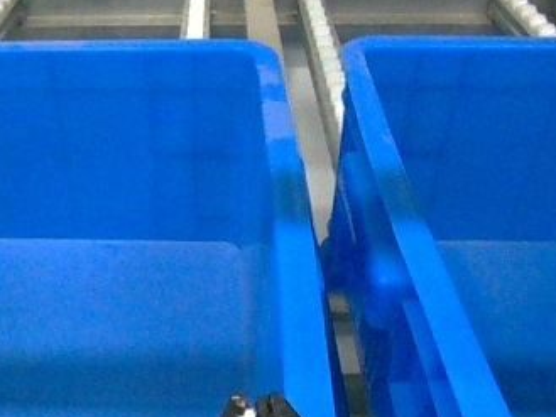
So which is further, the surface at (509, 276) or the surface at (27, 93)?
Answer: surface at (509, 276)
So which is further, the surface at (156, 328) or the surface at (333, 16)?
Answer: surface at (333, 16)
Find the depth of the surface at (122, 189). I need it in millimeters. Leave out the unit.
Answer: 482
